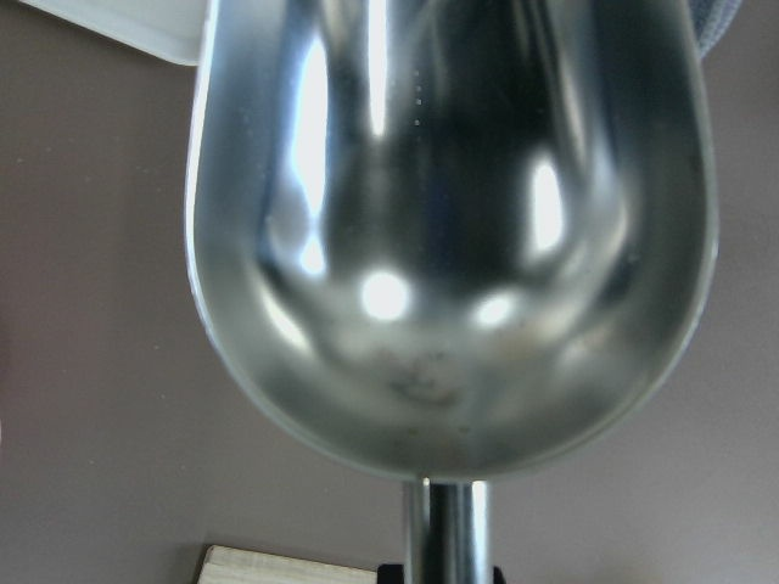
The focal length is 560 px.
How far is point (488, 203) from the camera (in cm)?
14.8
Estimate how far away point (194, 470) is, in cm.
41.0
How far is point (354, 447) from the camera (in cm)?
13.6
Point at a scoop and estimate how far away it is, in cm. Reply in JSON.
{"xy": [453, 206], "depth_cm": 14.7}
